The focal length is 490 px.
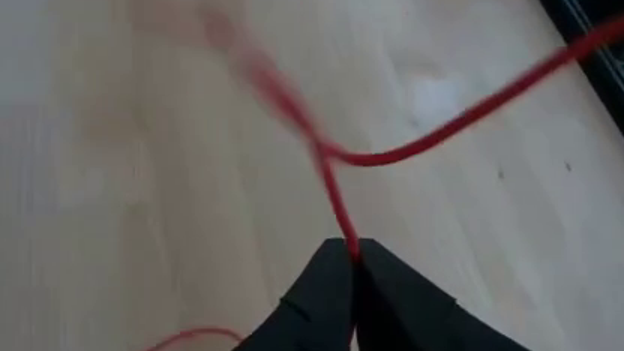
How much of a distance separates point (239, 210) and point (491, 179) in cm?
17.8

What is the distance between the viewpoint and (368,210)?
276 millimetres

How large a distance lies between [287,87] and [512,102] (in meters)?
0.19

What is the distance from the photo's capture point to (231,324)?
216mm

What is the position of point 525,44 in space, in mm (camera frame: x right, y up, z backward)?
(188, 116, -429)

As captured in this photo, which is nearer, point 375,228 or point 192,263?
point 192,263

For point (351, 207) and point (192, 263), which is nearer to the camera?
point (192, 263)

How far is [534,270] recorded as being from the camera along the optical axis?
11.90 inches

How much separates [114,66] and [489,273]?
0.793 feet

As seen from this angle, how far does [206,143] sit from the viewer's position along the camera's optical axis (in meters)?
0.26

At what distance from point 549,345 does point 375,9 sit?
25.7cm

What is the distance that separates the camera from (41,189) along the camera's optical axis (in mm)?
212

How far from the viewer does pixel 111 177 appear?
22.7 centimetres

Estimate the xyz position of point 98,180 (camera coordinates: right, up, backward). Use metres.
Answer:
(-0.099, -0.002, -0.224)

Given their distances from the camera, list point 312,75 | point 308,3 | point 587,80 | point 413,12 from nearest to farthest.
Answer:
point 312,75 < point 308,3 < point 413,12 < point 587,80

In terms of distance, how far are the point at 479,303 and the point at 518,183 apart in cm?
10.2

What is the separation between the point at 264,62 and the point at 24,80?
13.2 cm

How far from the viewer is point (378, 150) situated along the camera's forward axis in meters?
0.30

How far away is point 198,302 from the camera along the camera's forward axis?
0.706 feet

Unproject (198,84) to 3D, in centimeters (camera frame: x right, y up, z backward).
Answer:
(-6.4, 5.1, -27.3)

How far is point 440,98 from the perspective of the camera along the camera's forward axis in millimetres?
348

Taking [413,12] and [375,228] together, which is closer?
[375,228]

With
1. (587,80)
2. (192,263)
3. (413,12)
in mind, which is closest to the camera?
(192,263)
